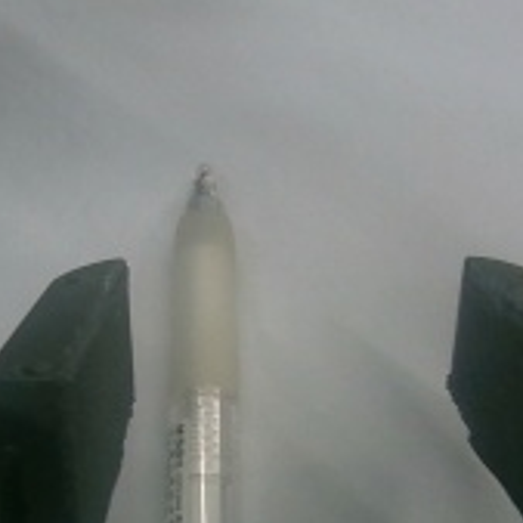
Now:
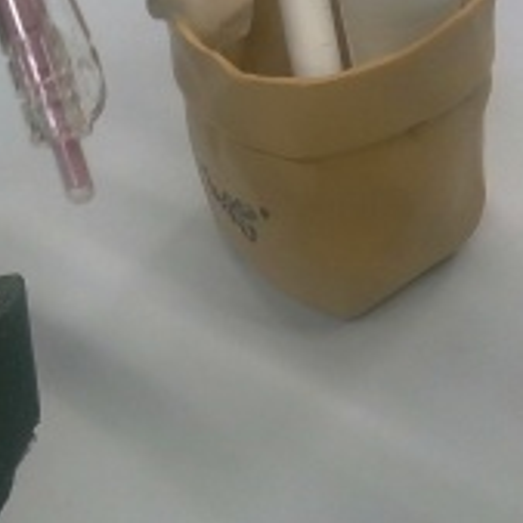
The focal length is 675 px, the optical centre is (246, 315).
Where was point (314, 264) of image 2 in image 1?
out of view
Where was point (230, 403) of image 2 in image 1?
out of view
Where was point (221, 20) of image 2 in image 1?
out of view
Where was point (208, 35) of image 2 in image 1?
out of view
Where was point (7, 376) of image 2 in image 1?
on the gripper
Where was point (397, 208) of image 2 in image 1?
out of view
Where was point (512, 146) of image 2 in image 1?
out of view
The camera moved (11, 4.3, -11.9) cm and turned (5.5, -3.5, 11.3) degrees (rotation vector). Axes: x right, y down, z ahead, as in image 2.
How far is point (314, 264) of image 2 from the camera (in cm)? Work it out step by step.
In image 1: out of view, so can't triangulate
Depth by eye ~ 16.6 cm
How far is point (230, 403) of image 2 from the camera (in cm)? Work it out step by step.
In image 1: out of view, so can't triangulate
Depth by eye ~ 17.8 cm
